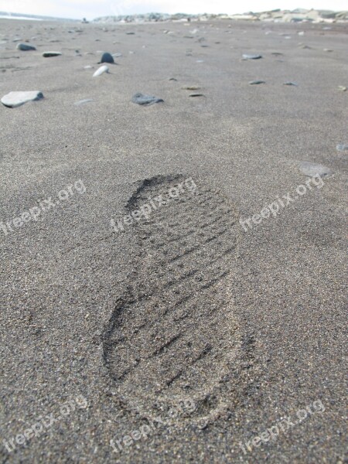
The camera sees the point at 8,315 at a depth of 50.6 cm.
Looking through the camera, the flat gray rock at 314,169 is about 70.5 cm away.
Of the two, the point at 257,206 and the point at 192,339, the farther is the point at 257,206.
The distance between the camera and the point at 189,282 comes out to 54.3 cm.
